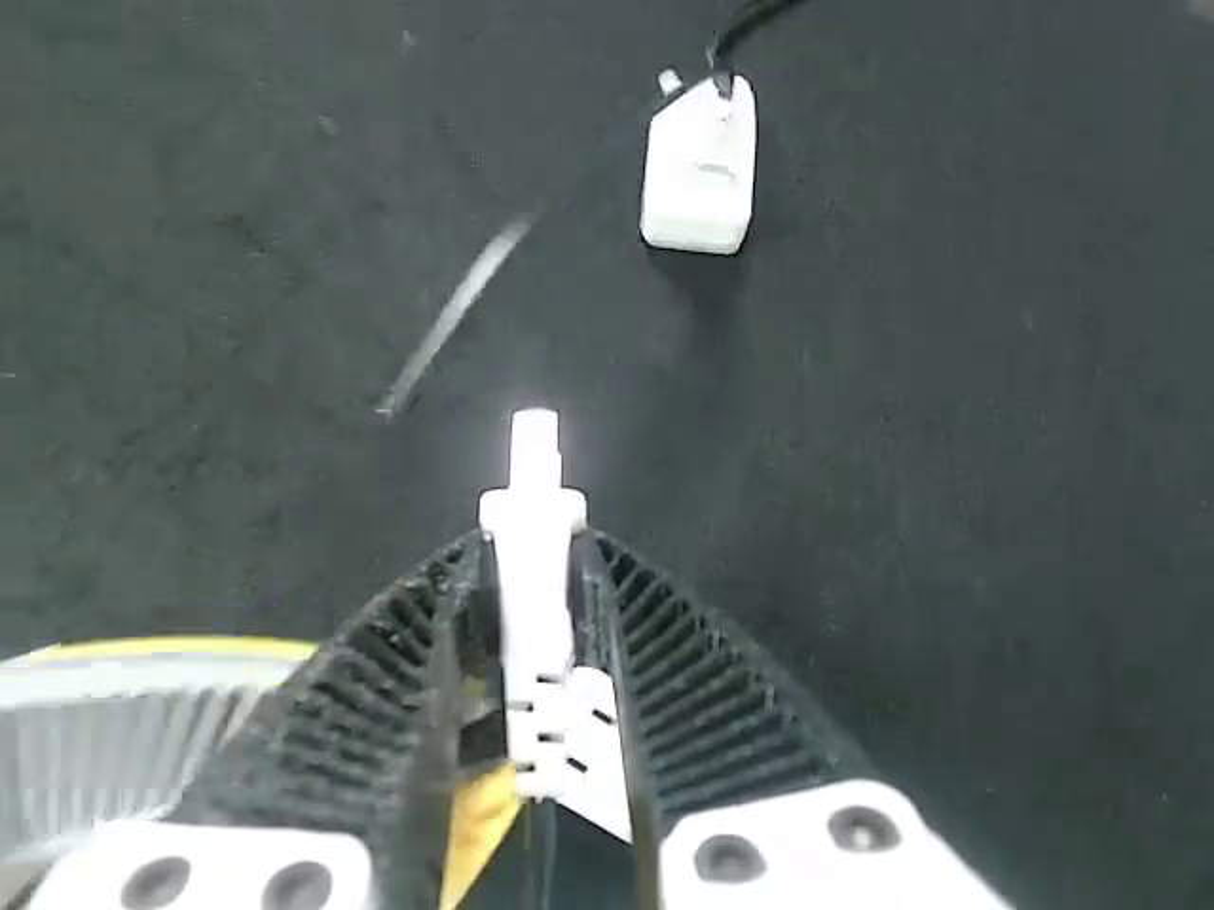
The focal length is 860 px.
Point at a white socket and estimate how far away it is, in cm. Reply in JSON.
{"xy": [700, 169], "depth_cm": 22.6}
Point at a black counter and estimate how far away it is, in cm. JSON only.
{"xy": [949, 476], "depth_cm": 23.7}
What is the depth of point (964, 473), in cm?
23.8
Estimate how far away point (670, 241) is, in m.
0.243
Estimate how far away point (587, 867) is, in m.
0.200
